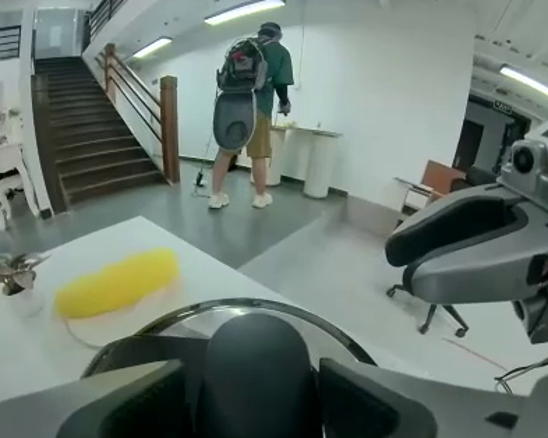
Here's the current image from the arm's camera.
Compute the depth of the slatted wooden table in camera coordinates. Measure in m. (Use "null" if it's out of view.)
null

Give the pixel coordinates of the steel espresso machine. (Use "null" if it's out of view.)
null

need distance point <149, 195> to point <296, 275>
Measure in m.
about 1.68 m

